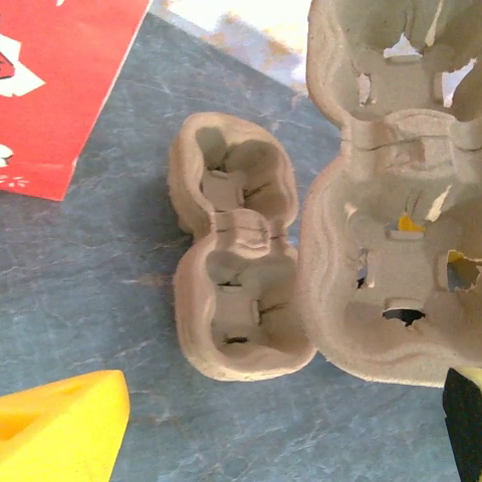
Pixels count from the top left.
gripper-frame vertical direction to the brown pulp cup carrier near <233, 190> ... Down.
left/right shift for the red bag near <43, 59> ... Left: 11 cm.
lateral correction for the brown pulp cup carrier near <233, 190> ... Left.
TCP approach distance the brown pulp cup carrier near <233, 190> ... 28 cm.
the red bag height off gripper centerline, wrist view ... Up: 7 cm.
